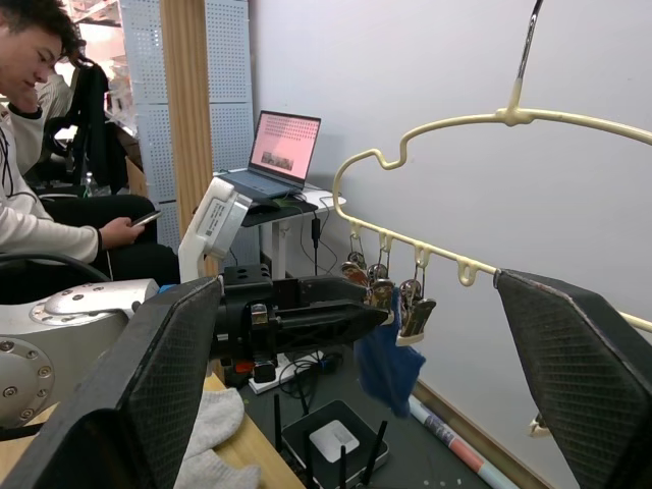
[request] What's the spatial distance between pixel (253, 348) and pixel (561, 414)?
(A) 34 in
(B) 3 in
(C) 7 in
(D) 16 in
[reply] C
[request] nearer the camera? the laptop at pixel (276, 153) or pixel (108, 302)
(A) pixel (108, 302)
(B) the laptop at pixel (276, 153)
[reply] A
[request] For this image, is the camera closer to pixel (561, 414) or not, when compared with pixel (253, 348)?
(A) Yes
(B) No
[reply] A
